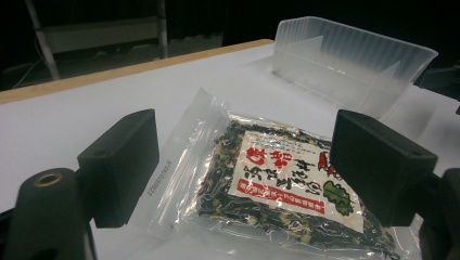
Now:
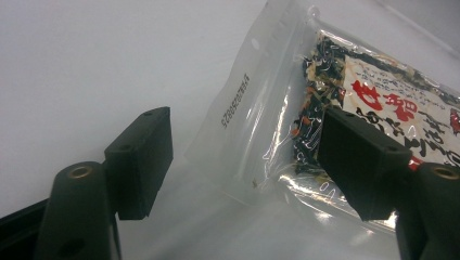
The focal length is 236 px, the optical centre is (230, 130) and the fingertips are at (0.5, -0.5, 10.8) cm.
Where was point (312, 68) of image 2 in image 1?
[219, 145]
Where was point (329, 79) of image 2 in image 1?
[229, 150]
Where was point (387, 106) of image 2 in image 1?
[270, 160]
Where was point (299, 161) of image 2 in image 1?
[202, 208]
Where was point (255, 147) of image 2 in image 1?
[173, 203]
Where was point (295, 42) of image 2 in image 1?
[208, 131]
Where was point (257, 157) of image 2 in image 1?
[174, 209]
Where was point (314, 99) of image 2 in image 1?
[217, 166]
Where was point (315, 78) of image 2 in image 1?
[220, 151]
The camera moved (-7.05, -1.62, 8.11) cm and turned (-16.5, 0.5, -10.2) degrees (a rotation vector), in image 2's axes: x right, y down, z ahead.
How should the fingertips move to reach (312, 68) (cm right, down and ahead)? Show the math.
Same point in image 1: (219, 145)
Lens distortion: small
Without the rotation = (219, 145) rotated by (16.5, -0.5, 10.2) degrees = (220, 74)
Shift in x = 220 - 312 = -92 px
Pixels from centre = 220 - 230 = -10 px
Depth = (focal length * move right - pixels from centre * move ahead) / shift = (236 * (-7.05) - (-10) * 8.11) / (-92) = (-1663.8 - (-81.1)) / (-92) = -1582.7 / (-92) = 17.2 cm
Right of the camera = (x - centre x) * depth / focal length = (312 - 230) * 17.2 / 236 = 6.0 cm
Down from the camera = (y - centre y) * depth / focal length = (68 - 130) * 17.2 / 236 = -4.5 cm
From the fingertips = (right, down, depth) - fingertips = (6.0, -4.5, 17.2) - (0.5, -0.5, 10.8) = (5.5, -4.0, 6.4) cm
Would closing now pinch that exact spot? no
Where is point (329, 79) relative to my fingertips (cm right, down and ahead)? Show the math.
Same point in image 1: (229, 150)
Lens distortion: small
Without the rotation = (229, 150) rotated by (16.5, -0.5, 10.2) degrees = (229, 81)
Shift in x = 229 - 329 = -100 px
Pixels from centre = 229 - 230 = -1 px
Depth = (focal length * move right - pixels from centre * move ahead) / shift = (236 * (-7.05) - (-1) * 8.11) / (-100) = (-1663.8 - (-8.11)) / (-100) = -1655.69 / (-100) = 16.6 cm
Right of the camera = (x - centre x) * depth / focal length = (329 - 230) * 16.6 / 236 = 7.0 cm
Down from the camera = (y - centre y) * depth / focal length = (79 - 130) * 16.6 / 236 = -3.6 cm
From the fingertips = (right, down, depth) - fingertips = (7.0, -3.6, 16.6) - (0.5, -0.5, 10.8) = (6.5, -3.1, 5.8) cm
Would closing now pinch that exact spot? no
